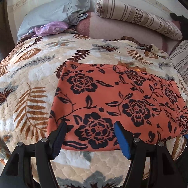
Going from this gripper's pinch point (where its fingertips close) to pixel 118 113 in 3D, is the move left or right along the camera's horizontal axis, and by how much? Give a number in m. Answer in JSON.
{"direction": "right", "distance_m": 0.058}

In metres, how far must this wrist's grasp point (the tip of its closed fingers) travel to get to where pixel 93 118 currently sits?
0.040

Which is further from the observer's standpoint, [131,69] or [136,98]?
[131,69]

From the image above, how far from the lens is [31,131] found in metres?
0.144

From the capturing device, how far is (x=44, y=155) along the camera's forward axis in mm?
48

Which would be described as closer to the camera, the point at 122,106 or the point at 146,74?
the point at 122,106

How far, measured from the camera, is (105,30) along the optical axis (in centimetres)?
49.3

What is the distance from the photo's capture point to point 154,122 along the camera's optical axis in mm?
168

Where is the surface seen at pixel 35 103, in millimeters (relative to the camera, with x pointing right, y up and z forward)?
(-145, -22, 186)

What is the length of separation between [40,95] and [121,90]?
0.693 feet

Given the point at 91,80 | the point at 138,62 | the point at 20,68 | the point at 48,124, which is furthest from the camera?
the point at 138,62

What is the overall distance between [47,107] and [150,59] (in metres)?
0.570

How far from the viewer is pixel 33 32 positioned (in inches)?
16.29

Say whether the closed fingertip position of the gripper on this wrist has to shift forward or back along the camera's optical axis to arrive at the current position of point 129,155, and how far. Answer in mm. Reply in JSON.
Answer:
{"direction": "back", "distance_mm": 70}

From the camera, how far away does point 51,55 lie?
33.2 centimetres

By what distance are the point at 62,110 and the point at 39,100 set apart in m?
0.081

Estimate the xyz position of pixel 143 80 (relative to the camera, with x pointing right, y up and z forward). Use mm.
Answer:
(166, 47, 262)

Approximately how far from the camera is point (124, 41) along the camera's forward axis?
1.678ft

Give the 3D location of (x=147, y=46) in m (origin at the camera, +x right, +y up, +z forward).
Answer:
(0.380, 0.336, 0.480)

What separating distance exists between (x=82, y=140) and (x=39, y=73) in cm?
25.9

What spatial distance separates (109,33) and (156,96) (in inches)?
20.26

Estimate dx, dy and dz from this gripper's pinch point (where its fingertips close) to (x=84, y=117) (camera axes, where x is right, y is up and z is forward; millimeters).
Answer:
(-11, -3, 39)

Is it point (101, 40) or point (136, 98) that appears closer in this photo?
point (136, 98)

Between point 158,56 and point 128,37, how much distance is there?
10.96 inches

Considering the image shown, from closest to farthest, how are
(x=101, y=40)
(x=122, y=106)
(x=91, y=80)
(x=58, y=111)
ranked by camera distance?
(x=58, y=111)
(x=122, y=106)
(x=91, y=80)
(x=101, y=40)

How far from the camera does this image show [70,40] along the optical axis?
44.4 centimetres

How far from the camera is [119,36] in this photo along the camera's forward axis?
1.694 ft
